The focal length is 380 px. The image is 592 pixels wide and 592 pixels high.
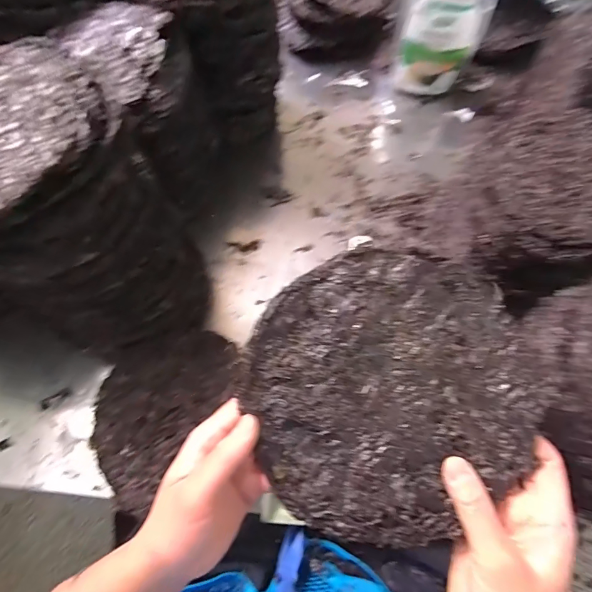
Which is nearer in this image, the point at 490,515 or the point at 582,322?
the point at 490,515

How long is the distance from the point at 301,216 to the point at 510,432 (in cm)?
48.5

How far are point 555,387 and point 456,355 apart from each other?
138 millimetres

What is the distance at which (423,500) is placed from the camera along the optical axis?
0.258 metres

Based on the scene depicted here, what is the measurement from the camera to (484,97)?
788 millimetres

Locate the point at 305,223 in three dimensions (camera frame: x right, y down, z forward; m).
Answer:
(0.015, -0.124, 0.657)

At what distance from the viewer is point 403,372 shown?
0.861 ft

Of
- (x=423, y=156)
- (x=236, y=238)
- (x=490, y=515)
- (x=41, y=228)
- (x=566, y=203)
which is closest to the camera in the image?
(x=490, y=515)

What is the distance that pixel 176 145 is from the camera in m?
0.533

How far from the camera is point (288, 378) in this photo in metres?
0.260

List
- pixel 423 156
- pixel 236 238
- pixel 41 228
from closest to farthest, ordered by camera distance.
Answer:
pixel 41 228, pixel 236 238, pixel 423 156

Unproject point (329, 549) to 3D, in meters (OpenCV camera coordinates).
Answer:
(0.040, 0.309, 0.458)

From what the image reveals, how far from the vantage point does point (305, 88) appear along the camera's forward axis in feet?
2.599

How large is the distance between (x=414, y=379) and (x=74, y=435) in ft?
1.520

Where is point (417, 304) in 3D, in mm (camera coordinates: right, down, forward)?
(83, 6, 265)

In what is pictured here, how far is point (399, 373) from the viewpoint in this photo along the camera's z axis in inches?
10.34

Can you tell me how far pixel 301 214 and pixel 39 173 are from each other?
0.431 meters

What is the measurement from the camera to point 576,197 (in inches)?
17.26

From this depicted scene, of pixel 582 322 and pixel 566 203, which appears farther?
pixel 566 203

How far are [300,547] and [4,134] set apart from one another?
51.2 centimetres

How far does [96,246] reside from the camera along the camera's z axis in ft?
1.220

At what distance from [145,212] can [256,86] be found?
1.131ft

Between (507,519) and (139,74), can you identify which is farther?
(139,74)
